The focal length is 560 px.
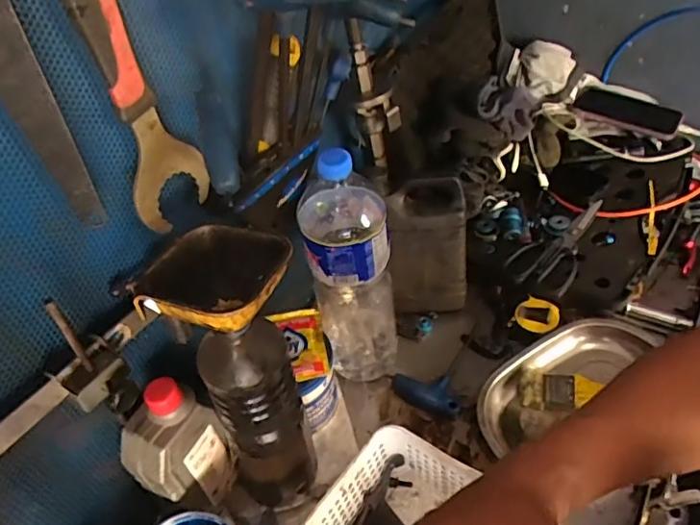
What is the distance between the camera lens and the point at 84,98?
0.40 m

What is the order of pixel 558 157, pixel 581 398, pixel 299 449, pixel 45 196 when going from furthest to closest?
pixel 558 157 → pixel 581 398 → pixel 299 449 → pixel 45 196

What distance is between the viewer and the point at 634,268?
2.182 feet

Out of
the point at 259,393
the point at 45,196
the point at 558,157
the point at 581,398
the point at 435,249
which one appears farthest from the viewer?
the point at 558,157

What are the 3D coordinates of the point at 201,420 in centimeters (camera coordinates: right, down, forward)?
(-13.6, 14.5, 51.1)

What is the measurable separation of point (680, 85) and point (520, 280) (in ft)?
1.30

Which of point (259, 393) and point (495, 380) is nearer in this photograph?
point (259, 393)

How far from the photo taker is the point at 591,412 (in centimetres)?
34.6

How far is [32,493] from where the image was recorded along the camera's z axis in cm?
45.6

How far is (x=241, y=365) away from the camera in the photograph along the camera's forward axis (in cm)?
44.3

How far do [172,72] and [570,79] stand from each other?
2.137 feet

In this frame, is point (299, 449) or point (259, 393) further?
point (299, 449)

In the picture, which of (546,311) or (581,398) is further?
(546,311)

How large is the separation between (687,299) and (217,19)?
0.64m

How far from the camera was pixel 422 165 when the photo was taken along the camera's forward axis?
0.75 metres

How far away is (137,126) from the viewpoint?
41.9 cm

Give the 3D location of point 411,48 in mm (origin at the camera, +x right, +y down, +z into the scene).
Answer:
(74, -260, 677)

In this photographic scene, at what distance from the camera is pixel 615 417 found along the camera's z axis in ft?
1.11

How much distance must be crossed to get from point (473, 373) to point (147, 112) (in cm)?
47.5

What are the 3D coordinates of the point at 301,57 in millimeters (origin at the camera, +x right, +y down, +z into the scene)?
(-42, -176, 476)

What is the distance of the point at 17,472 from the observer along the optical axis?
0.44 m

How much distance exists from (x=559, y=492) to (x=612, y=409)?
74 mm

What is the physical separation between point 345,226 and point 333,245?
2.68 inches
